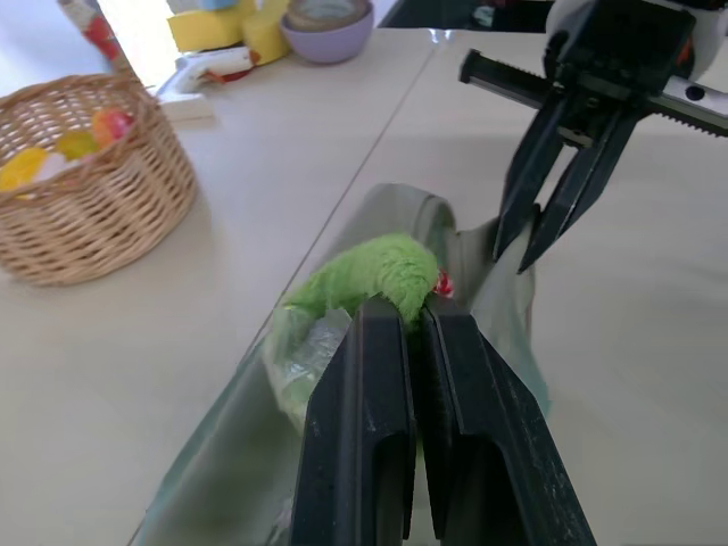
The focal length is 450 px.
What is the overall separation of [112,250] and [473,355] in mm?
391

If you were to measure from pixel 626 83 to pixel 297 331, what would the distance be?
0.142 meters

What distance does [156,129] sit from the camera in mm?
388

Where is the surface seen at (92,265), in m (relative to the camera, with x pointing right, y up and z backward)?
(-0.233, 0.009, -0.382)

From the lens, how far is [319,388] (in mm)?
69

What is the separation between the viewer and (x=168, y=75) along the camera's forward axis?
0.633m

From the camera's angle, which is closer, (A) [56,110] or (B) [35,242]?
(B) [35,242]

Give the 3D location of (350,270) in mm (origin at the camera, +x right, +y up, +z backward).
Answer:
(-3, 1, -107)

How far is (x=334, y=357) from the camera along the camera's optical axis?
2.99 inches

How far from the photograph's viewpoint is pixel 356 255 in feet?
0.354

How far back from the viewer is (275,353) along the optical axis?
12.1 centimetres

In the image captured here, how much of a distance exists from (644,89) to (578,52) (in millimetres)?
31

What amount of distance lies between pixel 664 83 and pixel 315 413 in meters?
0.181

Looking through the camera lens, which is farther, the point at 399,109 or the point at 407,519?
the point at 399,109

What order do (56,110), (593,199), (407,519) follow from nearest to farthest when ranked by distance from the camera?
(407,519), (593,199), (56,110)

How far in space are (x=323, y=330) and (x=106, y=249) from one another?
0.338 metres

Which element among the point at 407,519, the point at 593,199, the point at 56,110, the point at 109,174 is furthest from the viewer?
the point at 56,110

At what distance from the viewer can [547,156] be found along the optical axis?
171mm

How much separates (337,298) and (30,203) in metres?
0.333

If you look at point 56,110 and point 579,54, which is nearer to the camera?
point 579,54

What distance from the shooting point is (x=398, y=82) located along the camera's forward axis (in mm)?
557

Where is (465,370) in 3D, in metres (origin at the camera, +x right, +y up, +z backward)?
(0.015, -0.014, -0.067)

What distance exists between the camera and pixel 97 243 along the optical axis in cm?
37.1
